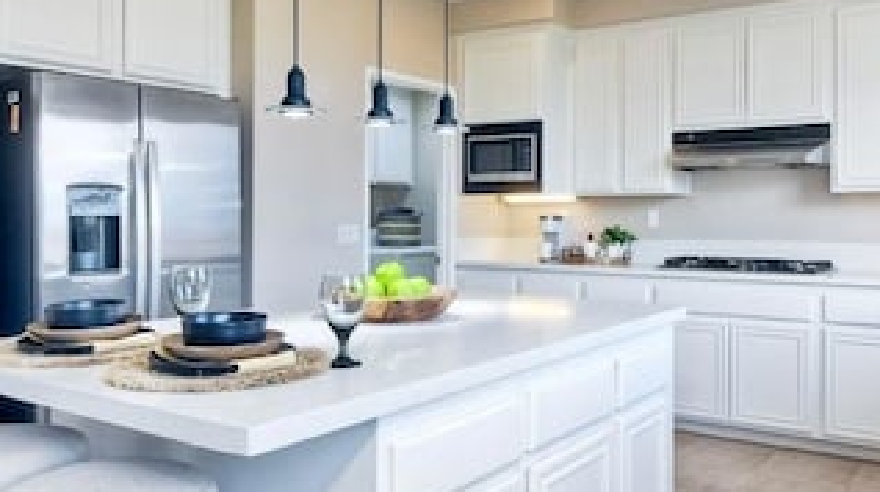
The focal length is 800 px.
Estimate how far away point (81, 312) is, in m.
1.778
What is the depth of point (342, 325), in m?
1.590
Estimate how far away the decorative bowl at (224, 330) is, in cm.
158.1
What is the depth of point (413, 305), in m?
2.160
